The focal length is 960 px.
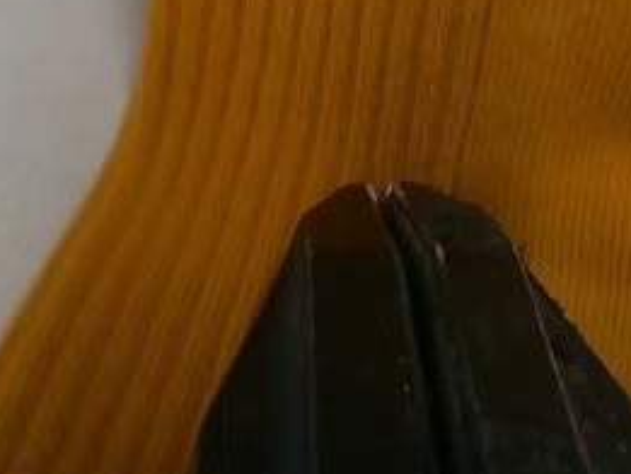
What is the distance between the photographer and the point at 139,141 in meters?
0.10

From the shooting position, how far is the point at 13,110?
10.4cm

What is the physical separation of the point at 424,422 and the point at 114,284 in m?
0.04

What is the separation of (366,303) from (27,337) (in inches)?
1.43

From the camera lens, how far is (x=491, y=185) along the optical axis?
0.10 metres

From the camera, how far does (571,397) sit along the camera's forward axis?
0.07m

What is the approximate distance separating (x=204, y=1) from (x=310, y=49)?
13 mm

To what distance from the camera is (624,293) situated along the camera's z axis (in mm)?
92

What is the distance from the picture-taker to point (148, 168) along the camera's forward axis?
0.10 m

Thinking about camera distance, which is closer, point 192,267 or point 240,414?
point 240,414

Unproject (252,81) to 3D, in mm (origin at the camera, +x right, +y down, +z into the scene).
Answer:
(-7, -16, 100)

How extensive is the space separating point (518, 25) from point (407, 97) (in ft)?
0.04

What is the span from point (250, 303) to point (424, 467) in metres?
0.04

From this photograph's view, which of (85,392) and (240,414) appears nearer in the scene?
(240,414)

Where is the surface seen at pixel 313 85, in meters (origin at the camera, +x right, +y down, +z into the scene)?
(0.000, -0.016, 0.100)

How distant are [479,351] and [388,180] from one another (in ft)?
0.12

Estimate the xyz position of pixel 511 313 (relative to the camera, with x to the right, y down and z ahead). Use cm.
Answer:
(1.4, 0.5, 7.1)

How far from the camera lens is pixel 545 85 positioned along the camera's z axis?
0.316 ft

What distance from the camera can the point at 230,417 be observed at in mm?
67

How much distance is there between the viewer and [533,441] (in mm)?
63

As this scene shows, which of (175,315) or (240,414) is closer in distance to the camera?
(240,414)
